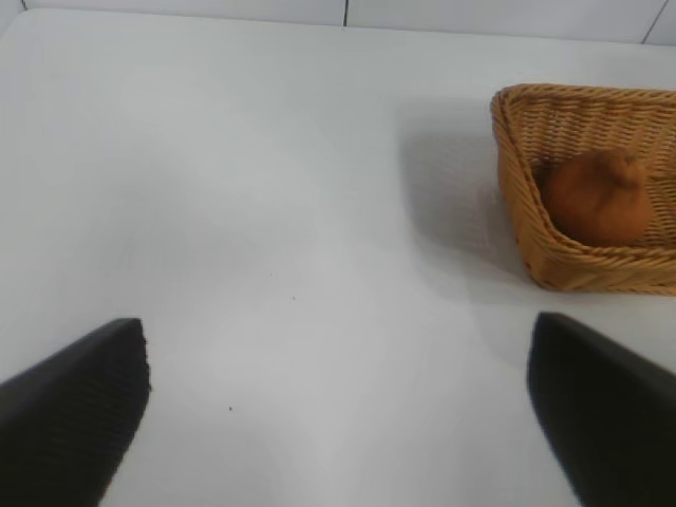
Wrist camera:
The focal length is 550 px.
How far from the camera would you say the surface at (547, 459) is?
36 centimetres
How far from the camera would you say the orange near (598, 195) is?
41 centimetres
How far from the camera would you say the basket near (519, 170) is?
41 centimetres
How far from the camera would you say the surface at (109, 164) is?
50 centimetres
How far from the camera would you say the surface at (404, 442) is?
36 centimetres
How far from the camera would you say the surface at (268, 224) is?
47 centimetres
